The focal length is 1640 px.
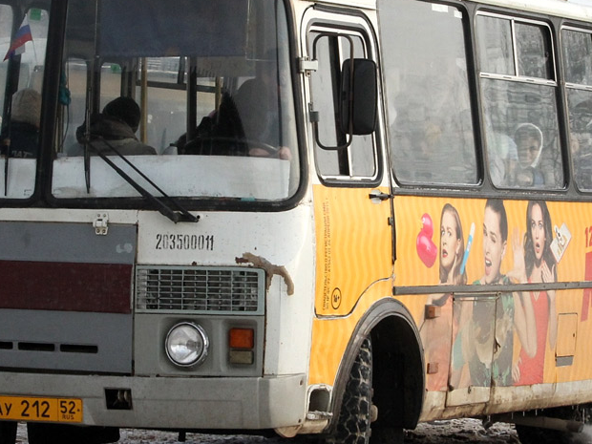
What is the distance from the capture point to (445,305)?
8677mm

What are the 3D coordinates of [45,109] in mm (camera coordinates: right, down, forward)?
(-1147, -515, 7491)

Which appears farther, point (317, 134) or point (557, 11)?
point (557, 11)

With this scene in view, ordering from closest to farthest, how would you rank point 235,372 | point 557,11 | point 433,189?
point 235,372 < point 433,189 < point 557,11

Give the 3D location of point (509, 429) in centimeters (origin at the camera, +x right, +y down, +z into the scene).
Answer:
(159, 154, 1230)

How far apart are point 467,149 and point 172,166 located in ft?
7.40

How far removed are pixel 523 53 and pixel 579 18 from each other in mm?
820

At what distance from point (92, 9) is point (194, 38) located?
0.53m

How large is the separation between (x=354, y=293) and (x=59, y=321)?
1400 millimetres

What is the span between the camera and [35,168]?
24.5 ft

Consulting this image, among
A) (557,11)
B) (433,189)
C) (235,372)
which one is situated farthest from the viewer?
(557,11)

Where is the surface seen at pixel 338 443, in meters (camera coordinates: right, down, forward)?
(0.20, 1.04, 7.76)

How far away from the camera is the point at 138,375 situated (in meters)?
7.26

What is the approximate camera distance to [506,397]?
938 cm

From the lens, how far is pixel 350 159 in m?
7.81

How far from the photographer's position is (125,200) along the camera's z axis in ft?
24.0

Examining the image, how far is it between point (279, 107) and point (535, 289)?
286 cm

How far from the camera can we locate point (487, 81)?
9.28 m

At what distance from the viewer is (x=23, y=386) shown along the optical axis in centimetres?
738

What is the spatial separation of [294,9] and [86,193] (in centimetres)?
126

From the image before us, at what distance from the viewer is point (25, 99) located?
24.7ft

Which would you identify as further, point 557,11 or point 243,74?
point 557,11

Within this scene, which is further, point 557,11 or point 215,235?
point 557,11
